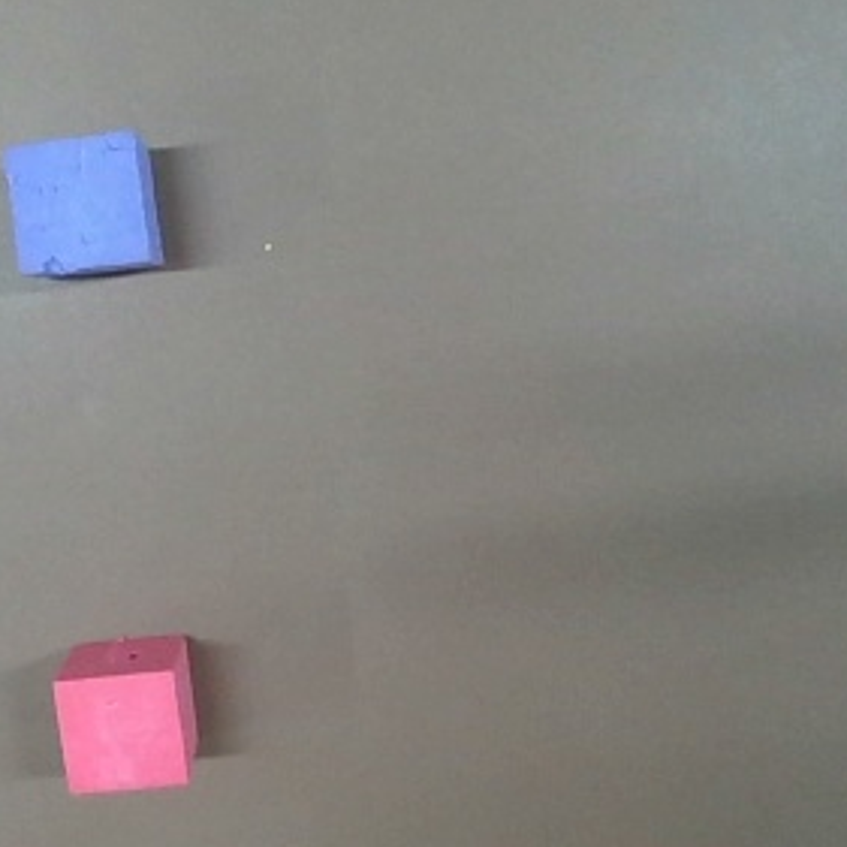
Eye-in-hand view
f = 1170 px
The true width of the block at 125,691 is 2.6 inches.
Relative to the camera, the block at 125,691 sits at a depth of 22.2 inches.
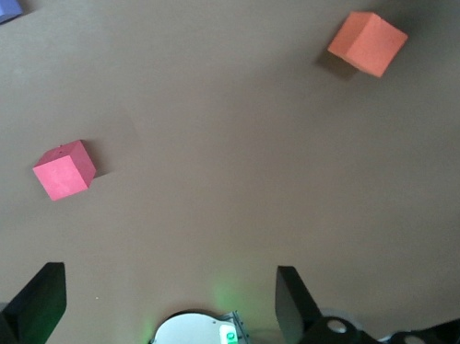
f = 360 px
The true width of the pinkish-red cube at 64,170 is 3.1 inches.
Relative to the camera, the pinkish-red cube at 64,170 sits at a depth of 20.1 inches.
